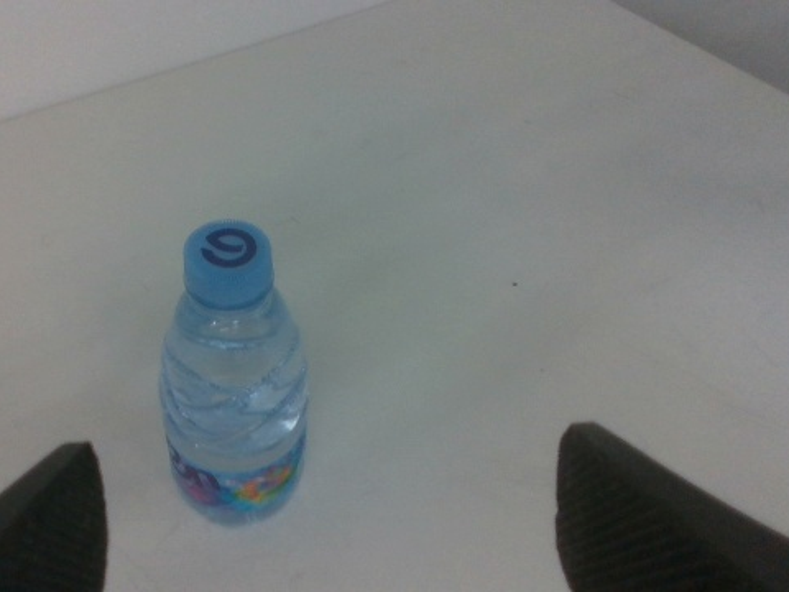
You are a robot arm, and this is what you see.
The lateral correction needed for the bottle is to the left.
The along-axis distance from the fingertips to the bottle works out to 6 in.
